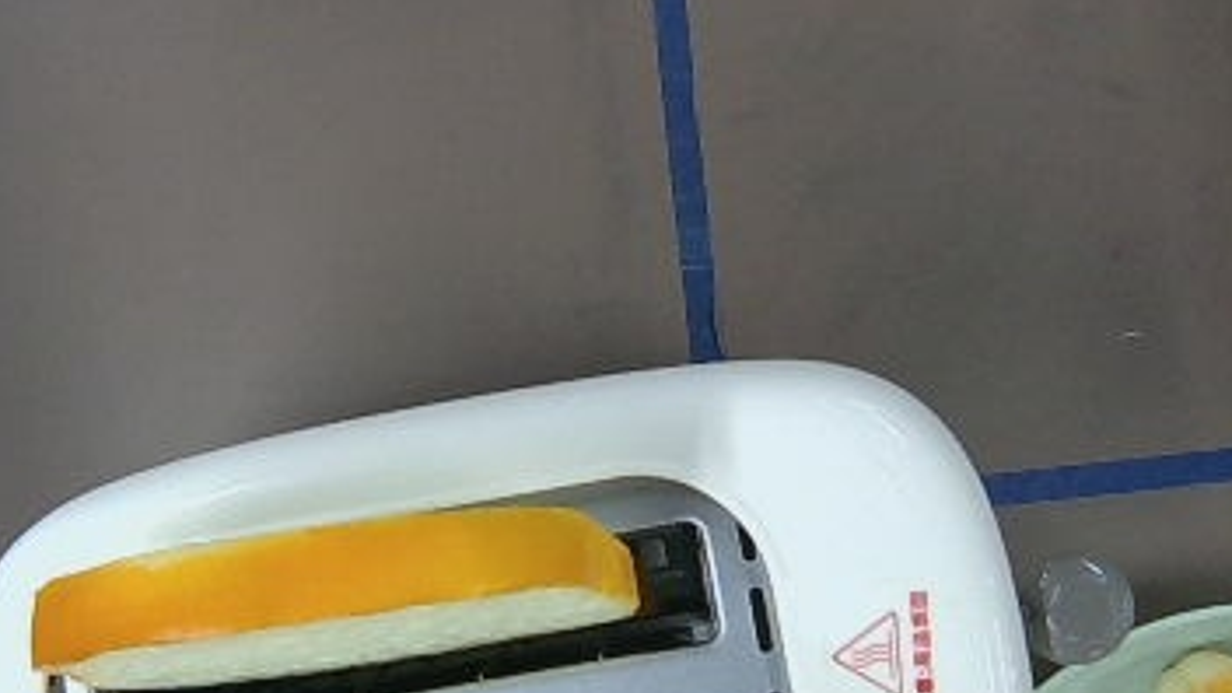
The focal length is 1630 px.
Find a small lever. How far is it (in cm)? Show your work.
Position in the image: (1072, 610)
Edges: (1081, 558), (1081, 663)
Apparent size = 663 − 558 = 105 px
True size ≈ 2.2 cm
Distance from the camera = focal length × true size ÷ apparent size = 1630 × 2.2 ÷ 105 = 34.2 cm
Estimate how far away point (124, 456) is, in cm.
49.0
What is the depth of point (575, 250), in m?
0.48
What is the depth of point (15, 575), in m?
0.34
